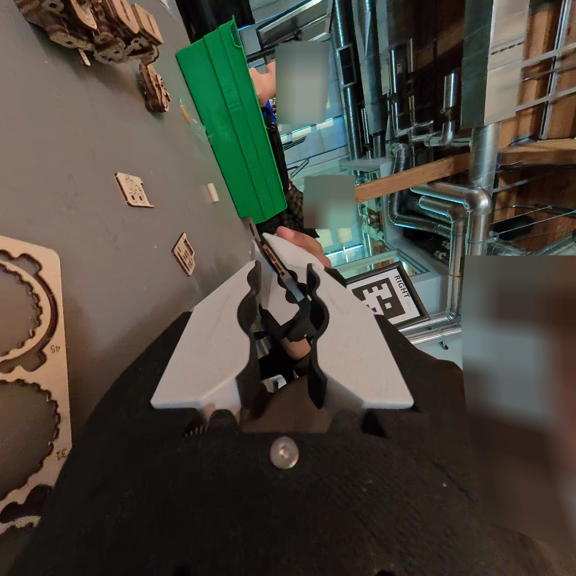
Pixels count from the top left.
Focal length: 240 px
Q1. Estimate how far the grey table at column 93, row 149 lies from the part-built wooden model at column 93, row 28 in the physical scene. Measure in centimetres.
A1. 6.3 cm.

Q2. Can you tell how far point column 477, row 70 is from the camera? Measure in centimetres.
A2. 198.1 cm.

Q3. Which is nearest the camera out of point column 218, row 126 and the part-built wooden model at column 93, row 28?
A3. The part-built wooden model at column 93, row 28.

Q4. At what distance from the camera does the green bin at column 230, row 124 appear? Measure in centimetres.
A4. 41.6 cm.

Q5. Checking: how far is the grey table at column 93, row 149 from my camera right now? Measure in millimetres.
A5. 151 mm.

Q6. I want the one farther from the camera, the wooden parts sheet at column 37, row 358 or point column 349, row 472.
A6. The wooden parts sheet at column 37, row 358.

